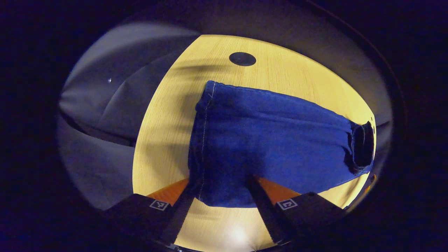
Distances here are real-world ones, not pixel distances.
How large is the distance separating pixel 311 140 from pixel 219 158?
0.534 feet

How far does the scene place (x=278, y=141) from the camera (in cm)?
15.3

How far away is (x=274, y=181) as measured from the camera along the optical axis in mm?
138

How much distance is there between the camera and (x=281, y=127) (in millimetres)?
159

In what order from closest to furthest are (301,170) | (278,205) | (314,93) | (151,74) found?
(278,205), (301,170), (314,93), (151,74)

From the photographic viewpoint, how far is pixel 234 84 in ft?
0.598

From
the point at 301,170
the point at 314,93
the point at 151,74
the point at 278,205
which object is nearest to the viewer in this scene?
the point at 278,205

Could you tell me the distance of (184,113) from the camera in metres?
0.172

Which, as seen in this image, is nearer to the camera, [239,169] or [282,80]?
[239,169]

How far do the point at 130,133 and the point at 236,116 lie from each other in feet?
1.154

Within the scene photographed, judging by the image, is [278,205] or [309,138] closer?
[278,205]

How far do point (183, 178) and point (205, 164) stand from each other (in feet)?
0.161

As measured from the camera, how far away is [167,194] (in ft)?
0.278

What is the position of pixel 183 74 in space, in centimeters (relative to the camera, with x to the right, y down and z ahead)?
(-8.0, -11.9, 18.7)

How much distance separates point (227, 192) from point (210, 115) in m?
0.132

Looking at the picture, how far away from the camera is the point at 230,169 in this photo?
0.144m

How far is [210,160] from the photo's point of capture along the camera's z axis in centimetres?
14.7

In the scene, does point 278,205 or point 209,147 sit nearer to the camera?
point 278,205

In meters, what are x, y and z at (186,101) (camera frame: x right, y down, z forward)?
(-0.063, -0.051, 0.176)

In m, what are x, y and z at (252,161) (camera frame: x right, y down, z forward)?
(0.040, 0.053, 0.146)

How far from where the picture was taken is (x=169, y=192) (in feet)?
0.296

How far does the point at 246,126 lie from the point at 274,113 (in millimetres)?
52

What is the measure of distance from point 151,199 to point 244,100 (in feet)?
0.604
